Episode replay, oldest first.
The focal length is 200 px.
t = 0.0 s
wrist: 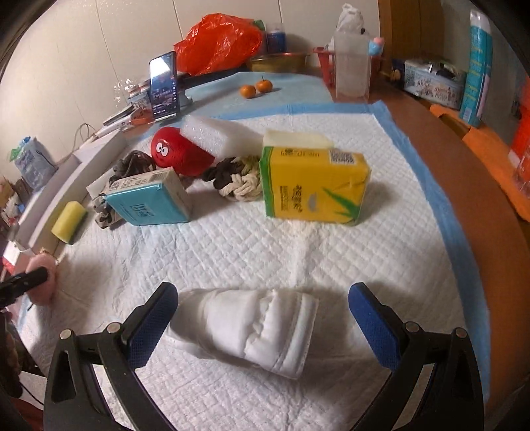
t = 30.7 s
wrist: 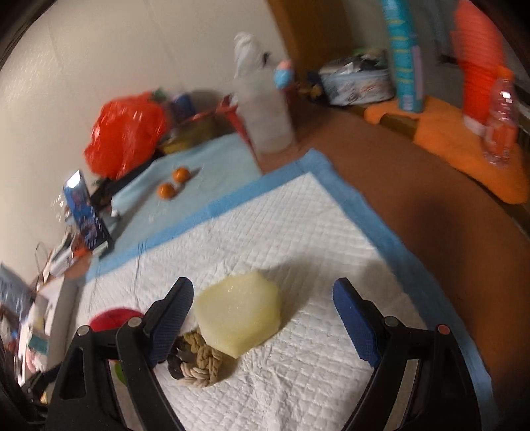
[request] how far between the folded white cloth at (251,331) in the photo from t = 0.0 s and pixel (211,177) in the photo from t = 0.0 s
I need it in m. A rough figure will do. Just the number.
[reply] 0.14
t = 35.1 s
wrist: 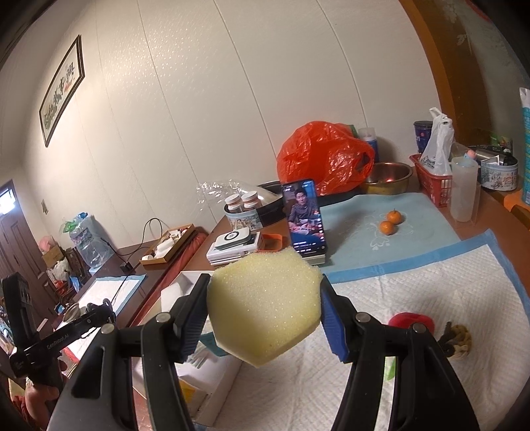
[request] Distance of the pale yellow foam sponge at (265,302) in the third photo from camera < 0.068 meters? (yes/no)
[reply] no
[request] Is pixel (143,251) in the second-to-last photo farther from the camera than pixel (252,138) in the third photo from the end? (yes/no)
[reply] yes
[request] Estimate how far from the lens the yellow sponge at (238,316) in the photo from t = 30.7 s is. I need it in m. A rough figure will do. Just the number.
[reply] 0.13
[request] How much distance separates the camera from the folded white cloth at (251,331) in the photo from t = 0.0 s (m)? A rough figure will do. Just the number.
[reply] 0.09
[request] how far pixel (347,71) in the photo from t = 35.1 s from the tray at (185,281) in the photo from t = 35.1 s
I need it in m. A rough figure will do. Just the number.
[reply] 0.89
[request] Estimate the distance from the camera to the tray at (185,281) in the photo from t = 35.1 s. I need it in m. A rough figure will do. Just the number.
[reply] 0.49
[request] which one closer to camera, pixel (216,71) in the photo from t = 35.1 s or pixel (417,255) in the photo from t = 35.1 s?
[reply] pixel (417,255) in the photo from t = 35.1 s
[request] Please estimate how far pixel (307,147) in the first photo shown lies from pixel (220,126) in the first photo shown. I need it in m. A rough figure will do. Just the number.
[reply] 0.07
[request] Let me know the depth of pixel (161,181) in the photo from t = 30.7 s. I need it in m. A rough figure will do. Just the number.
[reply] 0.44
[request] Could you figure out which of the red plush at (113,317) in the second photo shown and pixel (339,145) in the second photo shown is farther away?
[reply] pixel (339,145) in the second photo shown
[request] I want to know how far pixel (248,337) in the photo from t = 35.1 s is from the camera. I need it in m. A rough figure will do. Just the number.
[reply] 0.09
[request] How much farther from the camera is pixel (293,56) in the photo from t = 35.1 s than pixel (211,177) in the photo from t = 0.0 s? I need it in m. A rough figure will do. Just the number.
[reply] 0.39
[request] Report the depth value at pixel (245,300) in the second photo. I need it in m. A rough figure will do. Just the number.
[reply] 0.14
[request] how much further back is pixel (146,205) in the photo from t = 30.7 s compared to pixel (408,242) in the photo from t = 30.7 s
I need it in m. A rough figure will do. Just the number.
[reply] 0.23
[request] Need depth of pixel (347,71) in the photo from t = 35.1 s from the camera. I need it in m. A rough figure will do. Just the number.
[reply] 0.56
